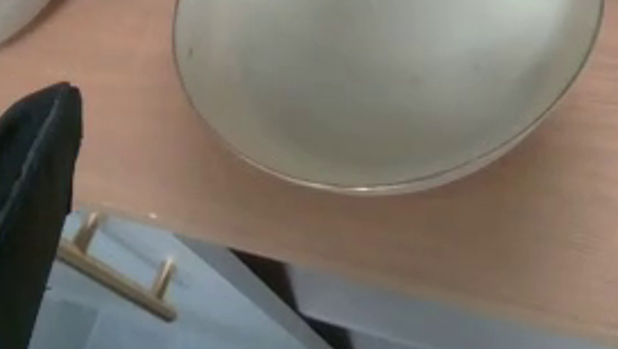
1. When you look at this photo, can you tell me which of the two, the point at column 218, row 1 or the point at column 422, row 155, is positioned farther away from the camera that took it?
the point at column 218, row 1
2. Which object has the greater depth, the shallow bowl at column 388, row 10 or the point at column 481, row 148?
the shallow bowl at column 388, row 10
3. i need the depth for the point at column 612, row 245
230 millimetres
